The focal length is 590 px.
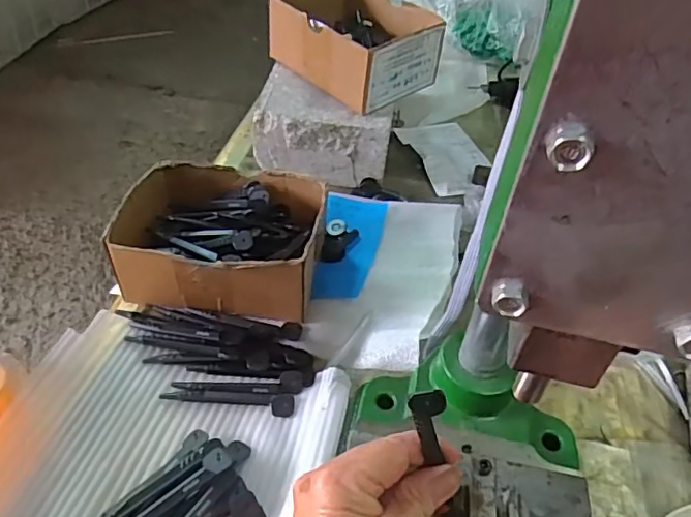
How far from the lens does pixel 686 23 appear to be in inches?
4.91

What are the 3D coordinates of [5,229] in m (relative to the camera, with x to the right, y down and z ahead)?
(-0.741, -0.064, 1.288)

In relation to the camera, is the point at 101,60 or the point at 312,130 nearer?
the point at 312,130

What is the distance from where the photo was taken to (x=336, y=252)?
21.61 inches

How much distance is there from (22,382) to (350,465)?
10.47 inches

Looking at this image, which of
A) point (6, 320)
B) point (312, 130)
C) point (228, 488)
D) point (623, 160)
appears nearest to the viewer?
point (623, 160)

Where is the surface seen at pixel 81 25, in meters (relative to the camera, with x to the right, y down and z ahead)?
(-0.914, -0.806, 2.040)

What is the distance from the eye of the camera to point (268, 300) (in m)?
0.471

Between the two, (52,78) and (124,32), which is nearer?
(52,78)

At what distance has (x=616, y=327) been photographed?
185mm

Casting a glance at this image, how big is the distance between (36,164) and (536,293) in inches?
61.31

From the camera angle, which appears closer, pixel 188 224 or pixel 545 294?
pixel 545 294

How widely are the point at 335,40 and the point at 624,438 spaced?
0.436 m

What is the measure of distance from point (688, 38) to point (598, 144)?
0.030 meters

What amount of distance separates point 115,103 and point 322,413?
148.7 centimetres

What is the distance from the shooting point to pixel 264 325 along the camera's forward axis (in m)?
0.476

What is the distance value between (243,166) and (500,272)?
0.514 metres

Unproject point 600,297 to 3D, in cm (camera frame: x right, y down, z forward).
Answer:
(7.7, 1.2, 17.9)

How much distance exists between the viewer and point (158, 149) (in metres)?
1.560

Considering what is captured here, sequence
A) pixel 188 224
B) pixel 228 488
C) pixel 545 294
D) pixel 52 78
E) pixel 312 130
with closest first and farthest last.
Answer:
pixel 545 294, pixel 228 488, pixel 188 224, pixel 312 130, pixel 52 78

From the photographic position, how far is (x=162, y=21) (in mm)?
2139

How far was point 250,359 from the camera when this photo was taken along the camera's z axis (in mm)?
459

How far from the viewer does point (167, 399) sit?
43.8cm
